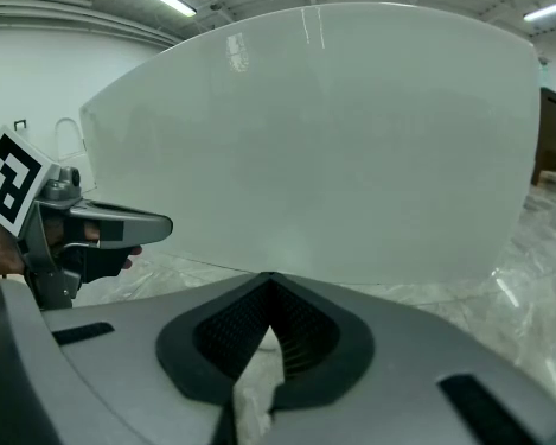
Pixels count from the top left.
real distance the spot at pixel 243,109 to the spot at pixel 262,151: 3.2 inches.
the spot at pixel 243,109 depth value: 10.5 inches.
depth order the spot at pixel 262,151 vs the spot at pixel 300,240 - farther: The spot at pixel 300,240.
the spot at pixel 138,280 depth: 17.3 inches.
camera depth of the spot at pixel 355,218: 13.0 inches.
